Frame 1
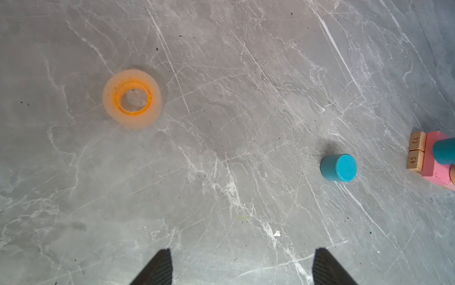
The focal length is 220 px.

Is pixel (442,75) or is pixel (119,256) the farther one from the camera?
Pixel (442,75)
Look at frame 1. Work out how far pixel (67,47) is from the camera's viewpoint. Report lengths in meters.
Around 0.232 m
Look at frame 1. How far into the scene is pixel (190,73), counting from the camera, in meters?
Around 0.252 m
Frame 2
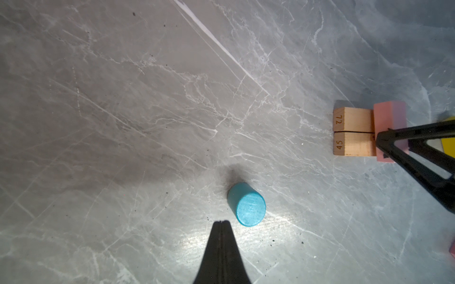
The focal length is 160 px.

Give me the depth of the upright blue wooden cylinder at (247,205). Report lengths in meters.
Around 0.137 m
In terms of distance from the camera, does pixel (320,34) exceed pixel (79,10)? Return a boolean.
True
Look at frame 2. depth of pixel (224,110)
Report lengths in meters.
Around 0.165 m
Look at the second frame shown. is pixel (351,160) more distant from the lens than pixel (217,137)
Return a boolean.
True
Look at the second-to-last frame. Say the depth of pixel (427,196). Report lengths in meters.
Around 0.293 m
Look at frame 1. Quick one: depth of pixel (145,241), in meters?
Around 0.223 m
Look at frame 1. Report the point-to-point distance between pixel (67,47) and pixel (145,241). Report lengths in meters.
Around 0.194 m
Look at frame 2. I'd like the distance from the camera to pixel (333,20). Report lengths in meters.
Around 0.191 m
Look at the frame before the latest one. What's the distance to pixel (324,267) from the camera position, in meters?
Around 0.083 m
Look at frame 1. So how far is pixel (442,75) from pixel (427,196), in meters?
Around 0.189 m
